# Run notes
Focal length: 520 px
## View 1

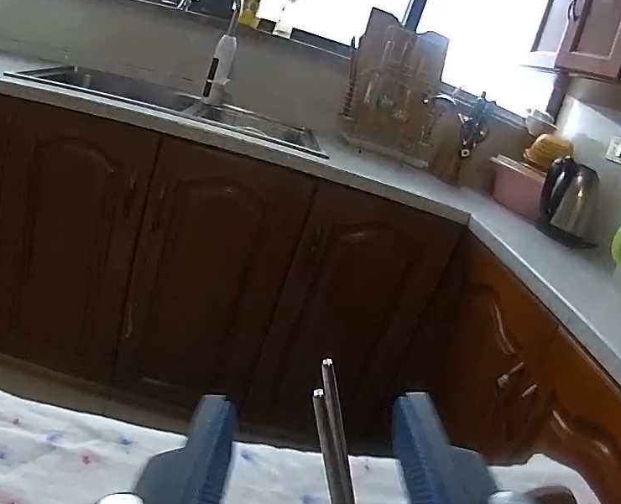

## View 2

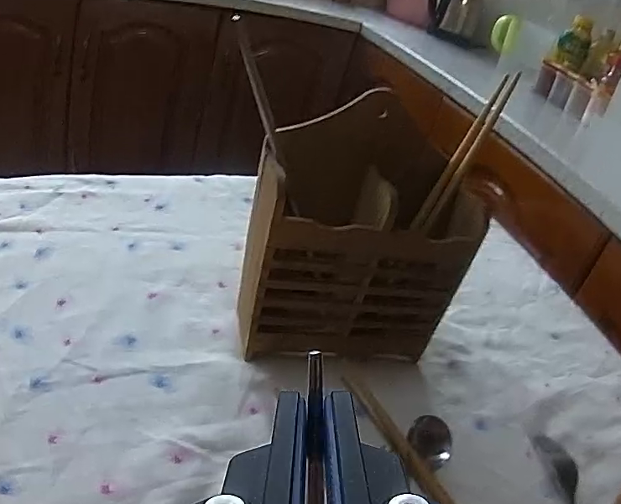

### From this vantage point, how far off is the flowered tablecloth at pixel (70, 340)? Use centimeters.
32

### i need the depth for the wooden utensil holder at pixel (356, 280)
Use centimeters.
34

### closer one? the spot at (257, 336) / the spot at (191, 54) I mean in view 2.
spot at (257, 336)

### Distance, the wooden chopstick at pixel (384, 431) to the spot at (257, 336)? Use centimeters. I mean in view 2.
11

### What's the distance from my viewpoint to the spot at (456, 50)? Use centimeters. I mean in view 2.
131

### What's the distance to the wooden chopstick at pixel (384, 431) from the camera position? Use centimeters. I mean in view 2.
33

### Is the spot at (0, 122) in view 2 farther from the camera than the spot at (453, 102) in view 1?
no

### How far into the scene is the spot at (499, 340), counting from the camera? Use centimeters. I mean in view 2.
45

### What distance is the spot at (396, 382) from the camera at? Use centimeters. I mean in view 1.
126

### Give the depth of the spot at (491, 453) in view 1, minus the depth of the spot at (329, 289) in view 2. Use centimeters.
46

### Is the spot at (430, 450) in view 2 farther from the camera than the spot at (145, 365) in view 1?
no

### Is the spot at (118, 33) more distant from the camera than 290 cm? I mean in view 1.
no

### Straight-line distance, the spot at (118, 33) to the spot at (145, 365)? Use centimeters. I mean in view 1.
100

